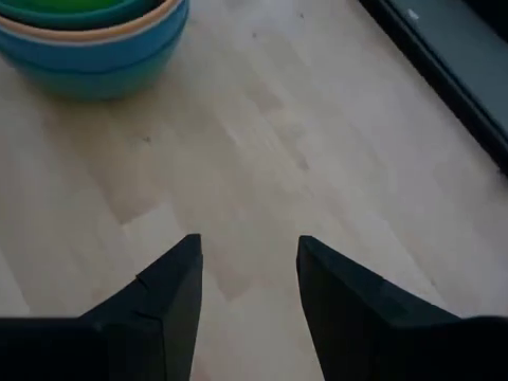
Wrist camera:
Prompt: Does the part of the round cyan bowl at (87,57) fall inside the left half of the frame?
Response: yes

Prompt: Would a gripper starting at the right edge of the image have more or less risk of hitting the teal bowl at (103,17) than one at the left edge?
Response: less

